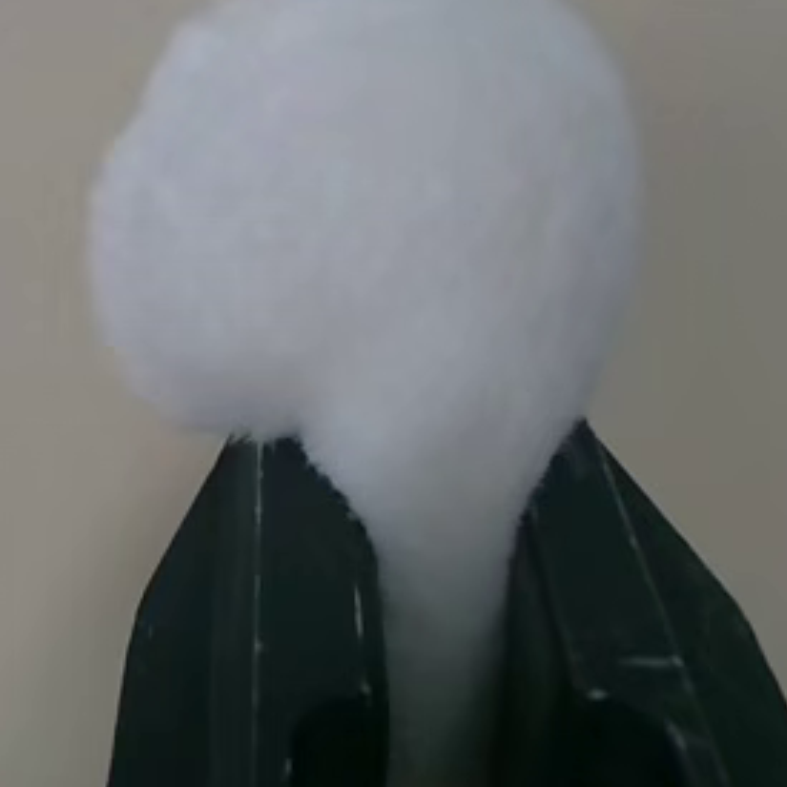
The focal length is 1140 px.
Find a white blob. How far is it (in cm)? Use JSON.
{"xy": [364, 227], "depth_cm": 6.9}
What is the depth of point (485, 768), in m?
0.070
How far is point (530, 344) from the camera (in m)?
0.068
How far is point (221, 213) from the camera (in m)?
0.072
